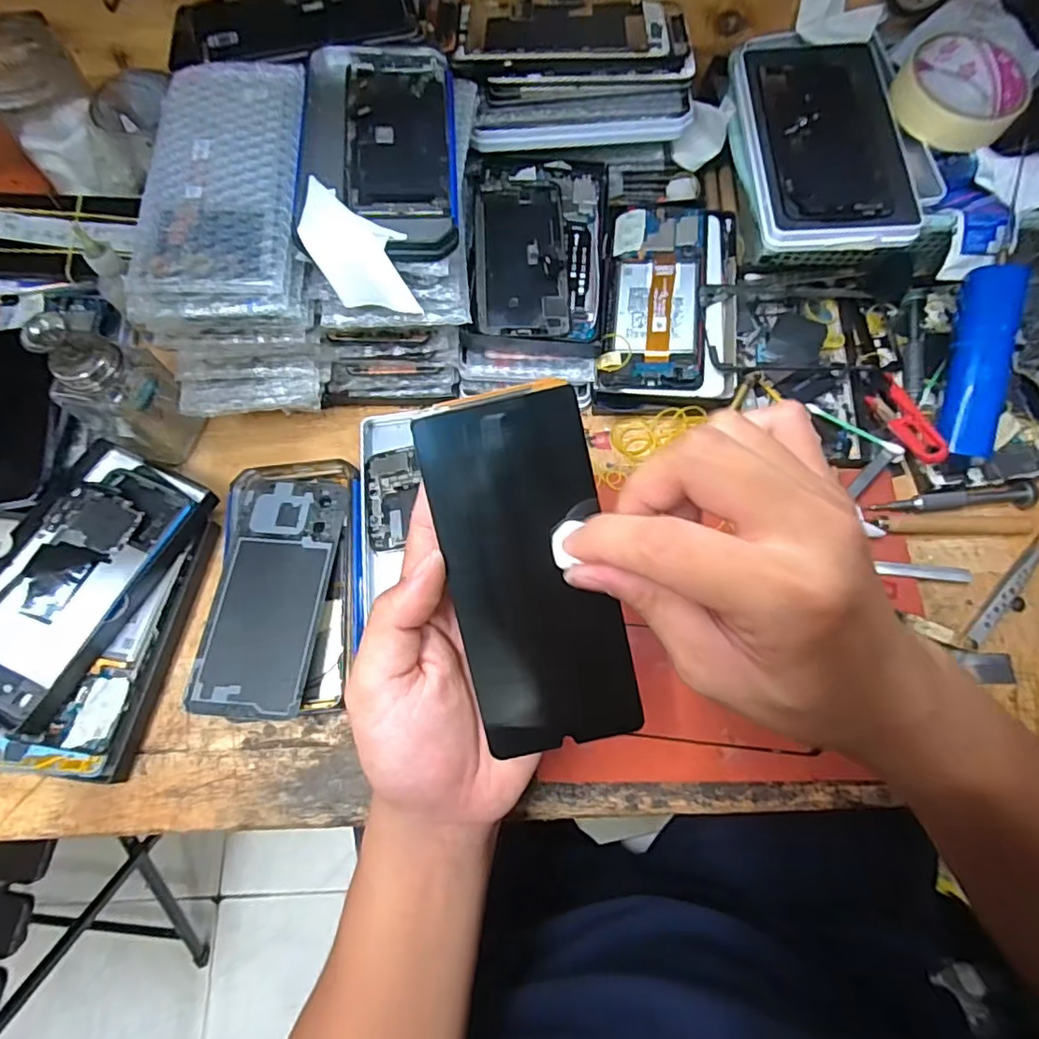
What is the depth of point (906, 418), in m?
0.411
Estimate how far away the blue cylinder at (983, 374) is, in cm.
40.1
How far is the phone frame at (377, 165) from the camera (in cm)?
36.8
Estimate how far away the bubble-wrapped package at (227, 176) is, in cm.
35.3
